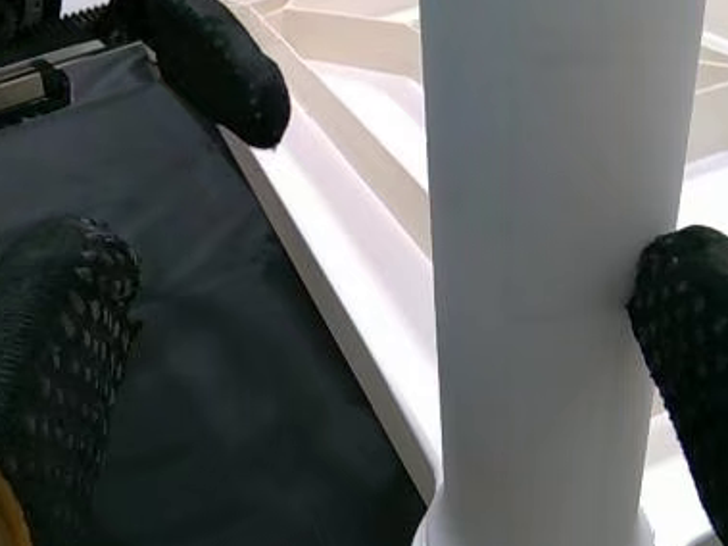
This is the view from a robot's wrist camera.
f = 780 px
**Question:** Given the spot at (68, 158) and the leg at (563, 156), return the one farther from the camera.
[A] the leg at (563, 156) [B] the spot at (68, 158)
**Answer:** [B]

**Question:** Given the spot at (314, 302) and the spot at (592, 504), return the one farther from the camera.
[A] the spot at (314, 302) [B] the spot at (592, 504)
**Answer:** [A]

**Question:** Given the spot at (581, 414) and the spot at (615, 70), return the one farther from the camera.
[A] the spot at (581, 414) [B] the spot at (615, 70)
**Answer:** [A]

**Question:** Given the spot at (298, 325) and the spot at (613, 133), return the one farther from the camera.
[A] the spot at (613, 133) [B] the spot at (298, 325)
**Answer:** [B]

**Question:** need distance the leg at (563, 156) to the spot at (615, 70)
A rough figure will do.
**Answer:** 12 millimeters

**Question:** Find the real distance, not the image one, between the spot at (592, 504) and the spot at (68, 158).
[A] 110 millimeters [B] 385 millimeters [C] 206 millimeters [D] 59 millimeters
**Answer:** [B]

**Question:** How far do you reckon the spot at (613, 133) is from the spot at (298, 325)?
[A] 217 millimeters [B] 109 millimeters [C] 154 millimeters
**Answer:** [A]

